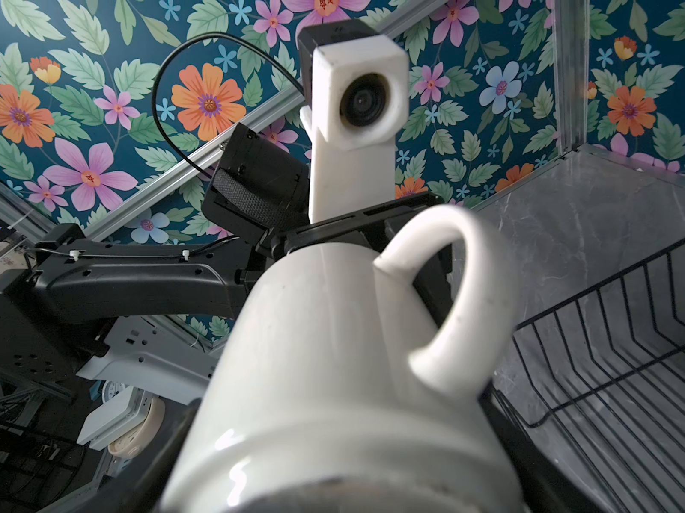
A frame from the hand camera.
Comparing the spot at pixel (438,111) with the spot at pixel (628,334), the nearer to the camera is the spot at pixel (628,334).
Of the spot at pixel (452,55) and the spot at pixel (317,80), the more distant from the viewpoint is the spot at pixel (452,55).
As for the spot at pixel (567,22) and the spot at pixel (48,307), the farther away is the spot at pixel (567,22).
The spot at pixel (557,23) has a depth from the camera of 0.518 meters.
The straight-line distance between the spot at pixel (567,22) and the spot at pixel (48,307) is 0.822 meters.
